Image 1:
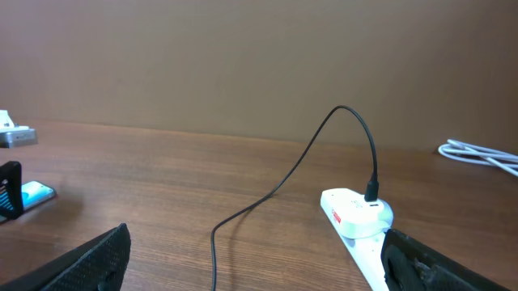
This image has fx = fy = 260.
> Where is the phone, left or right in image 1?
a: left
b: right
a
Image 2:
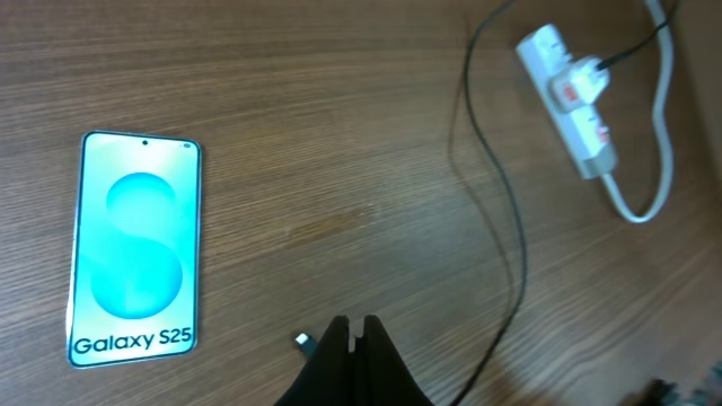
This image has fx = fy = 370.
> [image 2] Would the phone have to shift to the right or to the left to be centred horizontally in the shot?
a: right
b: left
a
